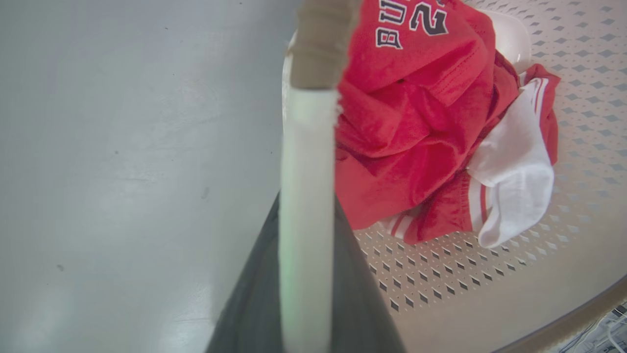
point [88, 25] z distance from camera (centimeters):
16.8
